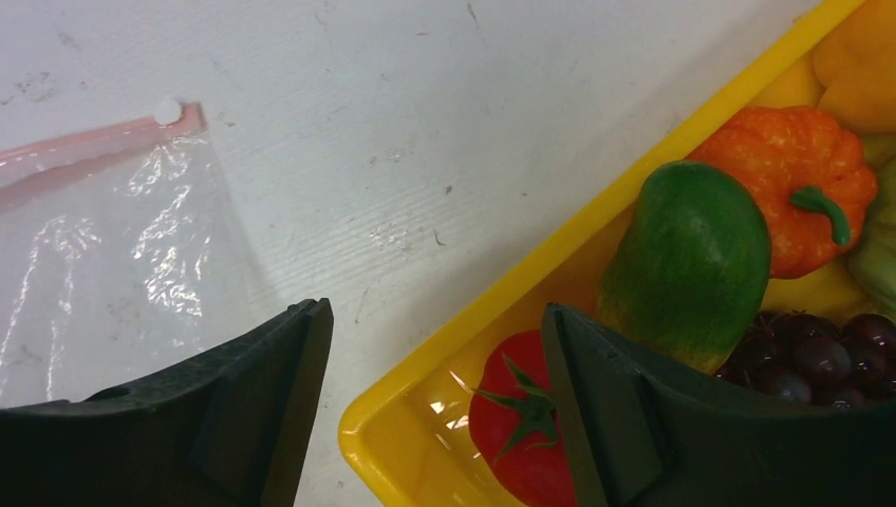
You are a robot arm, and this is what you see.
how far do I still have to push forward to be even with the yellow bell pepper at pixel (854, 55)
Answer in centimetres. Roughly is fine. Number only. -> 12
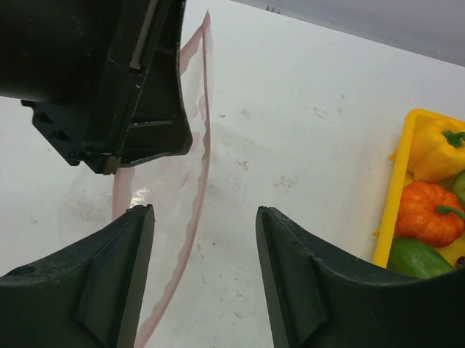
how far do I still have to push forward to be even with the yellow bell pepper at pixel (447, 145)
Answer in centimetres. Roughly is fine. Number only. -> 19
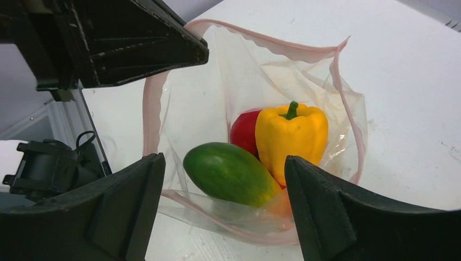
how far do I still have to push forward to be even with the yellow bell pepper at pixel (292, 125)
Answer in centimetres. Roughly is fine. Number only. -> 6
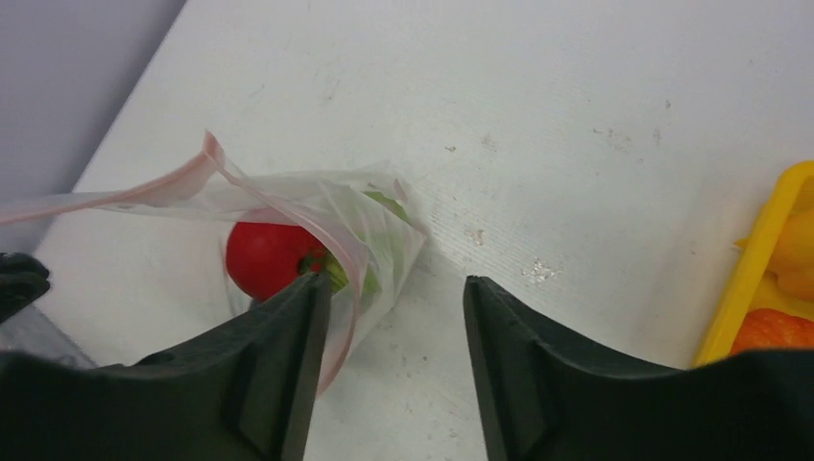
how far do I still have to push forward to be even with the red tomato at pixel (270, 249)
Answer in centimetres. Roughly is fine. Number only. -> 10
